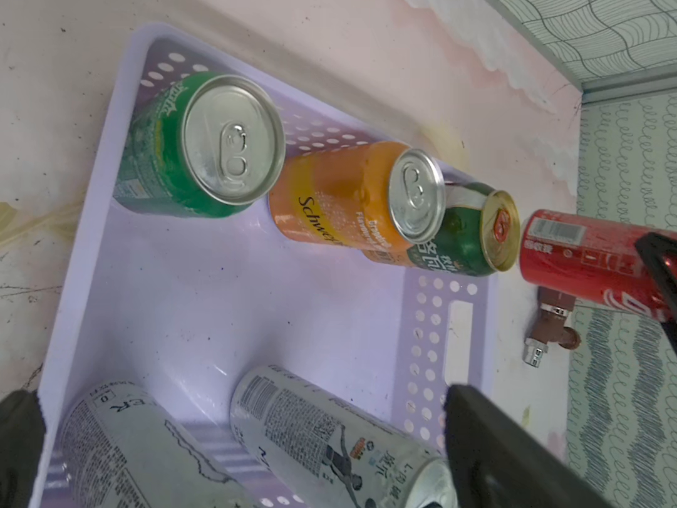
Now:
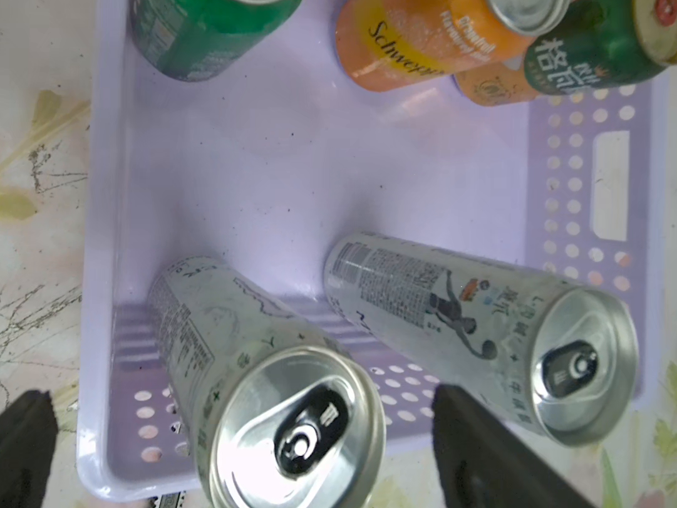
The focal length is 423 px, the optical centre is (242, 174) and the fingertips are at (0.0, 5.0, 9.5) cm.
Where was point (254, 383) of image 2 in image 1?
out of view
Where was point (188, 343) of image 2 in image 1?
[126, 498]
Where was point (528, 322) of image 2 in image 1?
[400, 487]
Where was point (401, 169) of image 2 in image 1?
[306, 308]
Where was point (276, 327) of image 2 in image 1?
[216, 495]
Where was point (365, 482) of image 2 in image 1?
out of view
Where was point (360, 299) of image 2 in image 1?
[264, 436]
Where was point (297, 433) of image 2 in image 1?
out of view
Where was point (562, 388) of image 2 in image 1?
out of view
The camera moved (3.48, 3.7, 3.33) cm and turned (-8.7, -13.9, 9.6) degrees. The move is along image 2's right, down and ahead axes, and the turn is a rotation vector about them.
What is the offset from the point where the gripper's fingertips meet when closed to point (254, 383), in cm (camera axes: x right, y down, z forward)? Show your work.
Match in image 1: out of view, so can't triangulate
Estimated depth ≈ 11.5 cm
Right of the camera ≈ 0.3 cm
Down from the camera ≈ 5.3 cm
Offset = (right, down, depth) - fingertips = (0.3, 5.3, 11.5) - (0.0, 5.0, 9.5) = (0.3, 0.3, 2.0) cm
Between the fingers? no
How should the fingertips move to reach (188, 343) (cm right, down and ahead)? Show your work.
Match in image 1: (126, 498)
Lens distortion: small
Without the rotation = (126, 498) rotated by (8.7, 13.9, -9.6) degrees = (281, 406)
Shift in x = 281 - 188 = 93 px
Pixels from centre = 281 - 242 = 39 px
Depth = (focal length · move right - pixels from centre · move ahead) / shift = (423 · 3.48 - 39 · 3.33) / 93 = (1472.04 - 129.87) / 93 = 1342.17 / 93 = 14.4 cm
Right of the camera ≈ -1.8 cm
Down from the camera ≈ 5.4 cm
Offset = (right, down, depth) - fingertips = (-1.8, 5.4, 14.4) - (0.0, 5.0, 9.5) = (-1.8, 0.4, 4.9) cm
Between the fingers? no
